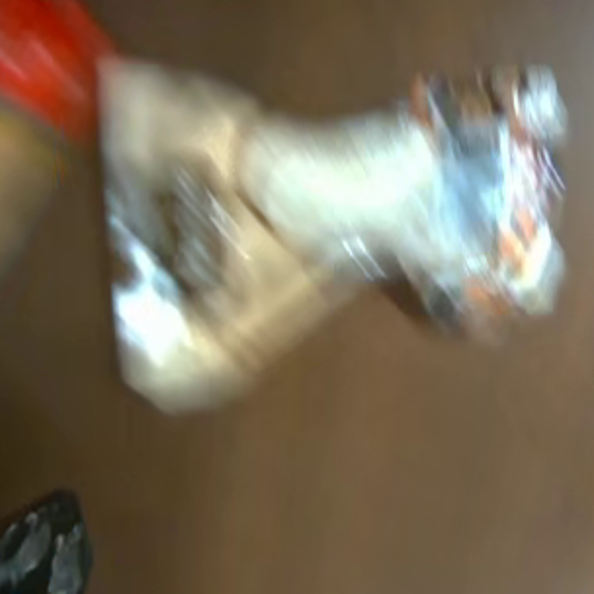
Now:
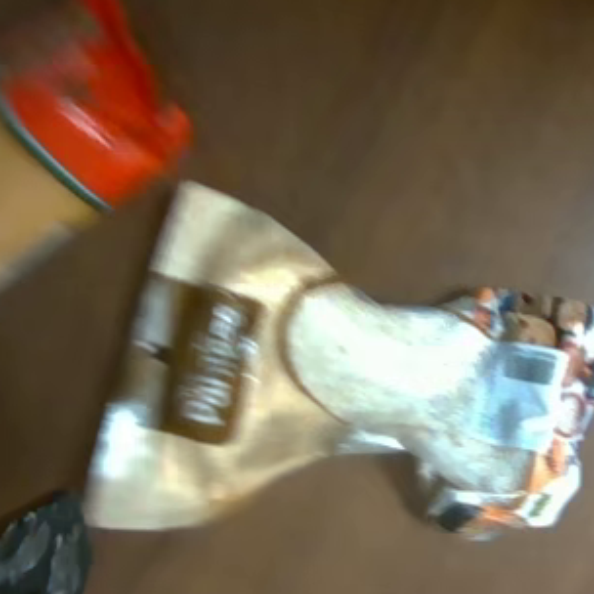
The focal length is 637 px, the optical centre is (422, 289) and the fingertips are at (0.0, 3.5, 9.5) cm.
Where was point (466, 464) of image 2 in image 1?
[436, 248]
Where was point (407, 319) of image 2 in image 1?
[347, 130]
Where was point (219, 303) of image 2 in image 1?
[173, 169]
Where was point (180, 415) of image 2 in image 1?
[182, 284]
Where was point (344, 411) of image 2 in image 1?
[313, 230]
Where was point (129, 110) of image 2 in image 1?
[24, 11]
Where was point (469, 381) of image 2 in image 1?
[423, 172]
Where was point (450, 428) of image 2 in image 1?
[415, 221]
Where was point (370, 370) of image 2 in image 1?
[326, 187]
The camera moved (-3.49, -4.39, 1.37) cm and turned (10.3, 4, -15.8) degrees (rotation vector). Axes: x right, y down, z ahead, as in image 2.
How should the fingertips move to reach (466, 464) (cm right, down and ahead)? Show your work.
In image 1: (436, 248)
Lens distortion: small
Corrected for the turn = (436, 248) rotated by (-10.3, -4, 15.8) degrees = (387, 361)
Parallax in y = 361 - 464 = -103 px
Pixels from centre = 361 - 289 = 72 px
Depth = (focal length * move down - pixels from centre * move ahead) / parallax = (637 * (-4.39) - 72 * 1.37) / (-103) = (-2796.43 - 98.64) / (-103) = -2895.07 / (-103) = 28.1 cm
Right of the camera = (x - centre x) * depth / focal length = (466 - 422) * 28.1 / 637 = 1.9 cm
Down from the camera = (y - centre y) * depth / focal length = (464 - 289) * 28.1 / 637 = 7.7 cm
Offset = (right, down, depth) - fingertips = (1.9, 7.7, 28.1) - (0.0, 3.5, 9.5) = (1.9, 4.2, 18.6) cm
Would the fingertips close on that exact spot? no
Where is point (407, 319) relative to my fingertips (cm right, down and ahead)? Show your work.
In image 1: (347, 130)
Lens distortion: small
Corrected for the turn = (347, 130) rotated by (-10.3, -4, 15.8) degrees = (335, 226)
Parallax in y = 226 - 319 = -93 px
Pixels from centre = 226 - 289 = -63 px
Depth = (focal length * move down - pixels from centre * move ahead) / parallax = (637 * (-4.39) - (-63) * 1.37) / (-93) = (-2796.43 - (-86.31)) / (-93) = -2710.12 / (-93) = 29.1 cm
Right of the camera = (x - centre x) * depth / focal length = (407 - 422) * 29.1 / 637 = -0.7 cm
Down from the camera = (y - centre y) * depth / focal length = (319 - 289) * 29.1 / 637 = 1.4 cm
Offset = (right, down, depth) - fingertips = (-0.7, 1.4, 29.1) - (0.0, 3.5, 9.5) = (-0.7, -2.1, 19.6) cm
Would the fingertips close on that exact spot? no
